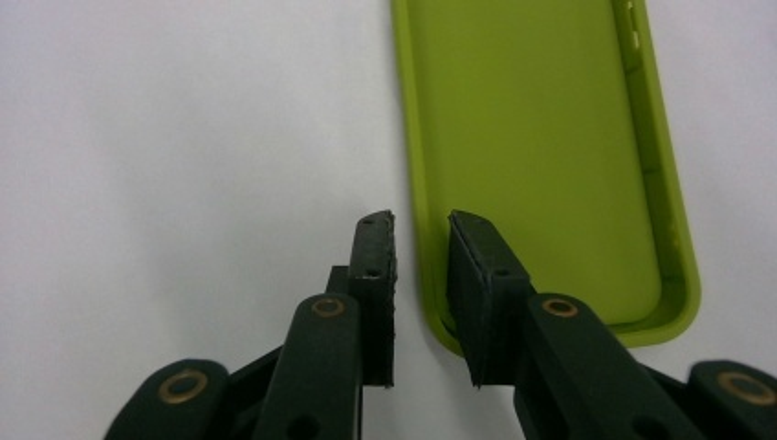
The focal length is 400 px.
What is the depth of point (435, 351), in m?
0.117
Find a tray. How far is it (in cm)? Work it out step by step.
Position in the image: (541, 145)
Edges: (413, 183), (671, 157)
Size in pixels = sqrt((671 - 413)^2 + (183 - 157)^2) = 259 px
Real size ≈ 7.8 cm
Distance = focal length * real size / size in pixels = 400 * 7.8 / 259 = 12.0 cm
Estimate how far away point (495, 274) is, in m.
0.071
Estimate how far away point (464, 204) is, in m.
0.123
